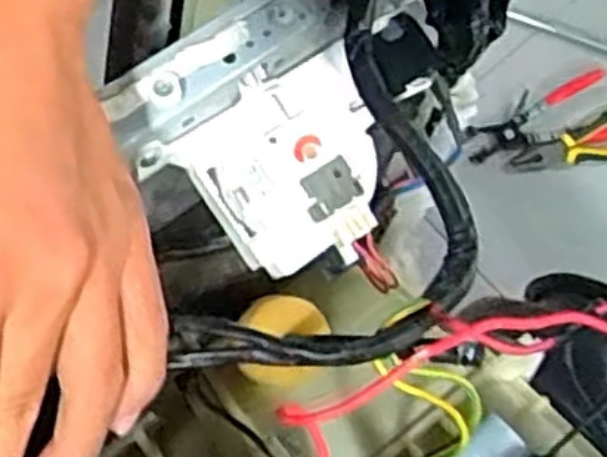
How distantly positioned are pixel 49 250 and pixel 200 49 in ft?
0.361

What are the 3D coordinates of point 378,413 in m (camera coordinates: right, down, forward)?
(0.030, 0.073, 0.382)

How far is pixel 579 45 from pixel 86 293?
0.859m

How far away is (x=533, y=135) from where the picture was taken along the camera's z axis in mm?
994

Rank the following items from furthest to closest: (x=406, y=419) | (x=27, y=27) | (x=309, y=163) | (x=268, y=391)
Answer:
(x=268, y=391), (x=406, y=419), (x=309, y=163), (x=27, y=27)

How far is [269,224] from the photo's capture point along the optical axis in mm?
337

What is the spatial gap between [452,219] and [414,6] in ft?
0.322

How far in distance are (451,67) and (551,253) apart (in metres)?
0.667

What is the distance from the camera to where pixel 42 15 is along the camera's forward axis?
247 millimetres

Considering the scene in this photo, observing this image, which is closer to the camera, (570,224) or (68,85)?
(68,85)

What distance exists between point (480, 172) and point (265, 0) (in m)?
0.727

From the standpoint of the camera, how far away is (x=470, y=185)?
103.6 centimetres

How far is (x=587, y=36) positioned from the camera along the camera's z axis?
3.325 feet

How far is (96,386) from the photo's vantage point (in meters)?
0.269

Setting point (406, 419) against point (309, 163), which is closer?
point (309, 163)

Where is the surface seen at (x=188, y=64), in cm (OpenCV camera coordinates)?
(-3.9, -5.6, 32.3)

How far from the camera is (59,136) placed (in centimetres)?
24.8

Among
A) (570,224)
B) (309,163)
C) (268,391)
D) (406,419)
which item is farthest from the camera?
(570,224)

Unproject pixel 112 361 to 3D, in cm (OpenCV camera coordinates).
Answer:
(-5.4, 3.7, 27.0)

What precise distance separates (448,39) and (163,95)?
0.113 meters

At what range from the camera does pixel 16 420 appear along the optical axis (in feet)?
0.845

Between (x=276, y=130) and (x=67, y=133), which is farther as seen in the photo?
(x=276, y=130)

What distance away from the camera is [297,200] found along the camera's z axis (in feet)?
1.098
